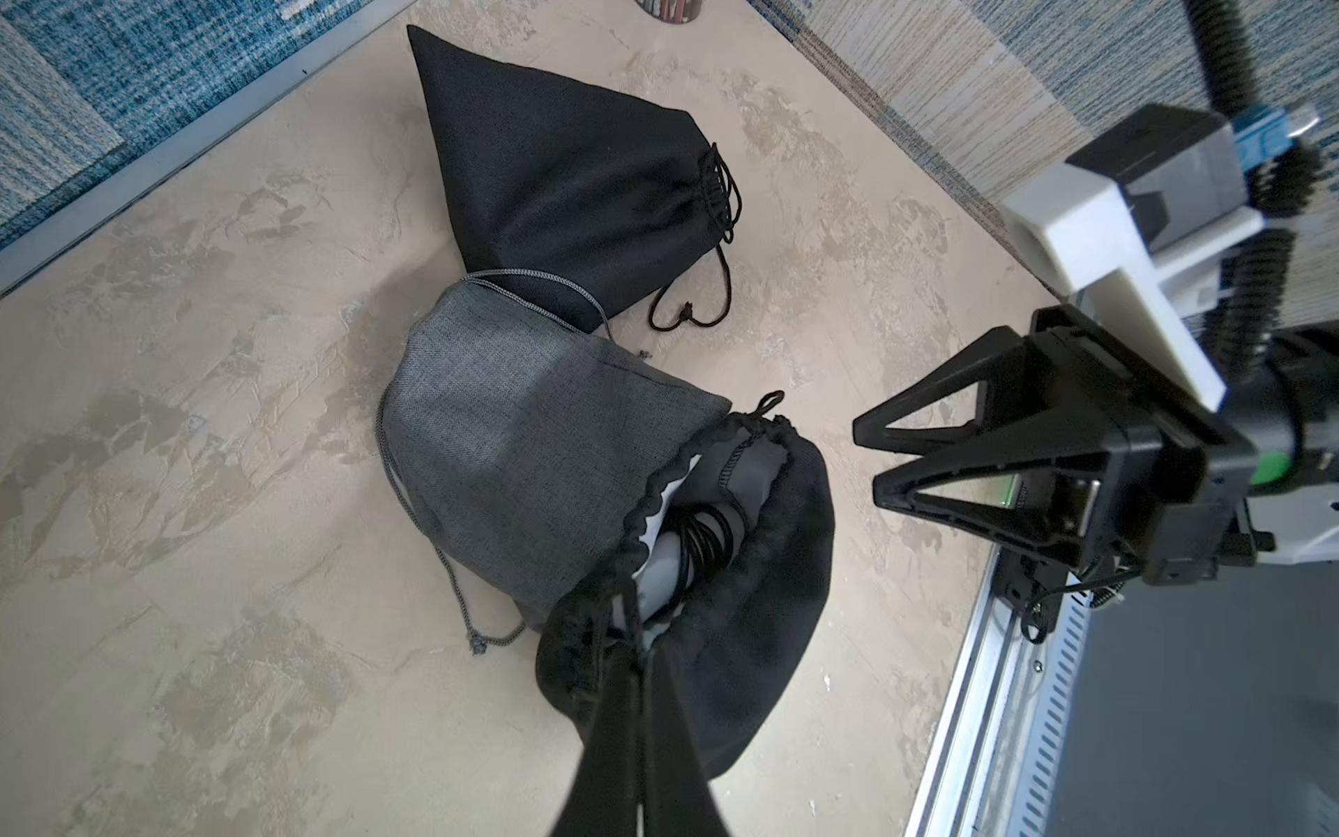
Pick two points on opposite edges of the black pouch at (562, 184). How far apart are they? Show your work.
True span ≈ 13.0 cm
Edge pixels: (536, 268), (594, 85)
Apparent span = sqrt((594 - 536)^2 + (268 - 85)^2) = 192 px
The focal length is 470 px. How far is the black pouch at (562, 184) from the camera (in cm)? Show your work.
Depth = focal length * true span / apparent span = 470 * 13.0 / 192 = 31.8 cm
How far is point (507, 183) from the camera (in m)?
0.300
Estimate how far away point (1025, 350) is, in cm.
20.6
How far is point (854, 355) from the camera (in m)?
0.459
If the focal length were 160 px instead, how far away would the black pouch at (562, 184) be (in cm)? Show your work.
Depth = focal length * true span / apparent span = 160 * 13.0 / 192 = 10.8 cm
